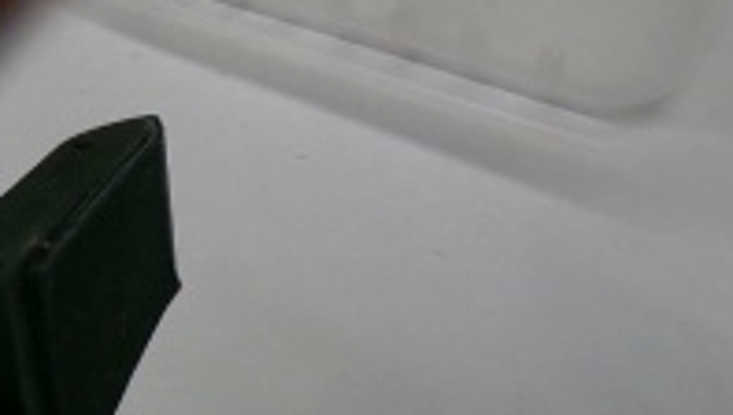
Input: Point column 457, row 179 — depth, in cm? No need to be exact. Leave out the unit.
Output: 22
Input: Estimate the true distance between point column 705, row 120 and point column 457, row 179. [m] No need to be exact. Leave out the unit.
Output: 0.07
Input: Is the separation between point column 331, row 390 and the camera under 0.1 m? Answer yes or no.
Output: no
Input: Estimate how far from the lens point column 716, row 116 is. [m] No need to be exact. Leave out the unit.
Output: 0.22
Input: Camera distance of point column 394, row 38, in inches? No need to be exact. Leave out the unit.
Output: 10
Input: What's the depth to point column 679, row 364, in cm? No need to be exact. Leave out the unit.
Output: 18
